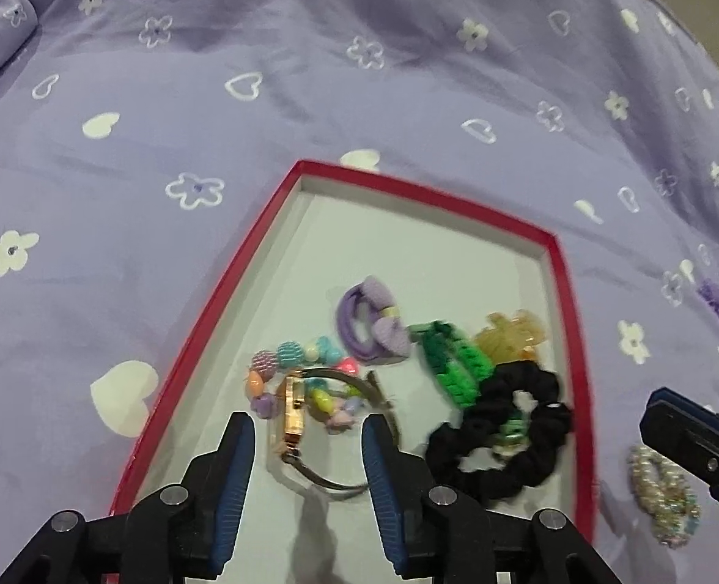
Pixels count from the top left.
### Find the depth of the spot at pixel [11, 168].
Around 21.5cm

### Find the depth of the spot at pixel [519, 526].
Around 7.0cm

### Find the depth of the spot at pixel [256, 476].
Around 15.1cm

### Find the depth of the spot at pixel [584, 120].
Around 42.1cm

